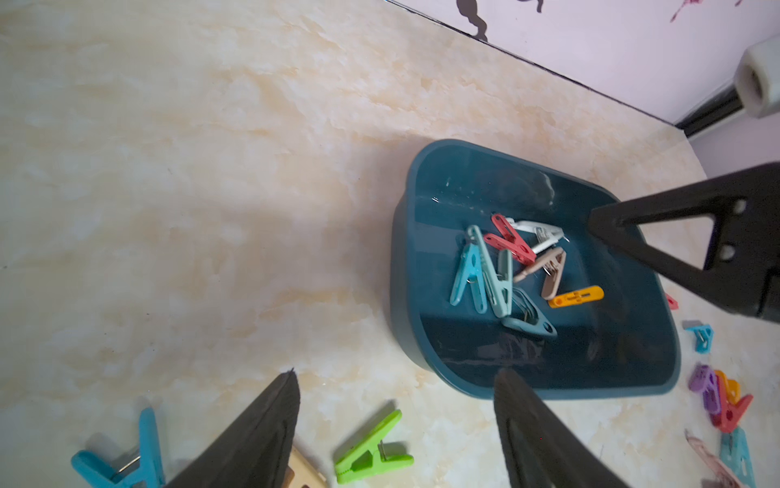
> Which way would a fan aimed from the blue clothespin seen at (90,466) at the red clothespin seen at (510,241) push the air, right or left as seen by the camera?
Right.
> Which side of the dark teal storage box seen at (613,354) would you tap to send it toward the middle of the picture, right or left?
Right.
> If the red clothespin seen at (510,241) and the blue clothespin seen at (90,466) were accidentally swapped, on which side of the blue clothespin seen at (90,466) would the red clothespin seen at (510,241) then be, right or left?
Left.
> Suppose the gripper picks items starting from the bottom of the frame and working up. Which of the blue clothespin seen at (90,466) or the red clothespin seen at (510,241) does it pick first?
The blue clothespin.
